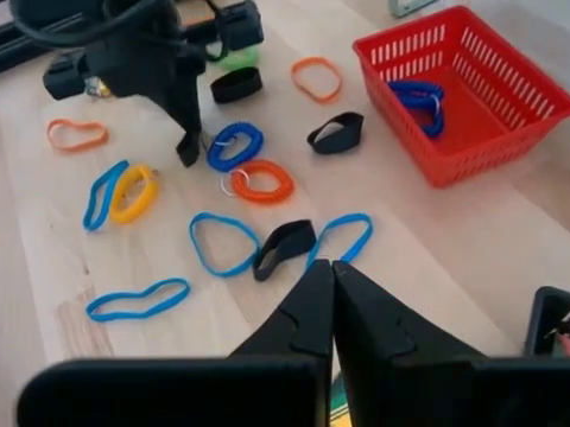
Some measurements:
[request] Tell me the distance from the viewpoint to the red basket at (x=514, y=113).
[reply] 31.7 cm
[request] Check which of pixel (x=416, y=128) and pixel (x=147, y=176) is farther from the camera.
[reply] Pixel (x=147, y=176)
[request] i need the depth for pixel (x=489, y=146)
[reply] 26.5 cm
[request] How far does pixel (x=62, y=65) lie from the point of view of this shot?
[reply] 31.2 cm
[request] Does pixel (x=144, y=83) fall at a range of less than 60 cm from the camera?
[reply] Yes
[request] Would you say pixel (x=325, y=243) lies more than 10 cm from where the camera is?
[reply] Yes
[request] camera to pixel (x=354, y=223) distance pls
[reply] 30.8 cm
